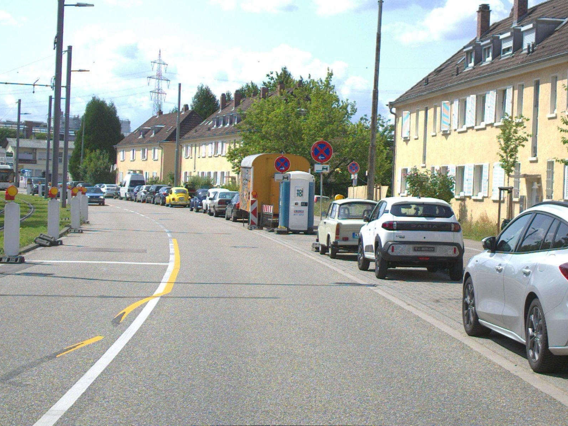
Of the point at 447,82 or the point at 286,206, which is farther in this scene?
the point at 447,82

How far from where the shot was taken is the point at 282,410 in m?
8.58

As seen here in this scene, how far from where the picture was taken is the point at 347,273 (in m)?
22.9

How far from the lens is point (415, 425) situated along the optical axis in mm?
8120

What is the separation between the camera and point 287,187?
48946mm

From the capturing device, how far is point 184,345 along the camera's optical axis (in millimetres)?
12129

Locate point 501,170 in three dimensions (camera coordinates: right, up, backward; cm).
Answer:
(866, 166, -4855)

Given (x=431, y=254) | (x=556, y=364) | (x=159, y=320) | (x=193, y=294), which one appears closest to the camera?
(x=556, y=364)

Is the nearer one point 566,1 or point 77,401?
point 77,401

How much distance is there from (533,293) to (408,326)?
3.50 metres

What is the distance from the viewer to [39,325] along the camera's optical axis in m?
13.6

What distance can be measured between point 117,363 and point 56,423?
9.14 ft

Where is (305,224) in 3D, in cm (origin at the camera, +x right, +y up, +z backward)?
(82, -42, -4531)

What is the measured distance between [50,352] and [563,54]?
32.1 m

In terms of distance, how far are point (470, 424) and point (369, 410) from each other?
826 mm

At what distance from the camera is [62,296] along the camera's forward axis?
17094mm

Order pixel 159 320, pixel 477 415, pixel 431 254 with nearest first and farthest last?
1. pixel 477 415
2. pixel 159 320
3. pixel 431 254

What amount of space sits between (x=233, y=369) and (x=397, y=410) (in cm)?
228

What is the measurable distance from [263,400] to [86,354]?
9.79 ft

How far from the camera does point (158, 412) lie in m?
8.54

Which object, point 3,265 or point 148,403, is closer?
point 148,403

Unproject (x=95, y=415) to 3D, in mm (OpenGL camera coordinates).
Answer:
(-1295, -1381, -8360)

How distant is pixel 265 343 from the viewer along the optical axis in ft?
40.1
